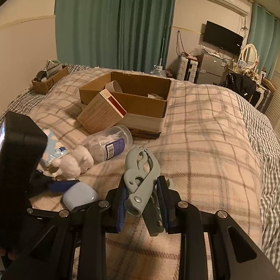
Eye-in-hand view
Checking the spot at (131, 242) against the bed located at (207, 133), the one with less depth is the spot at (131, 242).
Looking through the camera, the small carton located at (100, 112) is about 27.6cm away.
The camera sees the box located at (143, 103) at a depth of 27.8cm.
The camera's distance to the curtains located at (111, 32) comes out to 160.1cm.
The depth of the spot at (204, 159) is 18.0cm.
The spot at (184, 130) appears at a camera distance of 30.6cm.
Between the spot at (239, 114) and the spot at (123, 43), the one lying at greater depth is the spot at (123, 43).
From the viewpoint of this photo, the spot at (131, 219) is 12.4cm away.
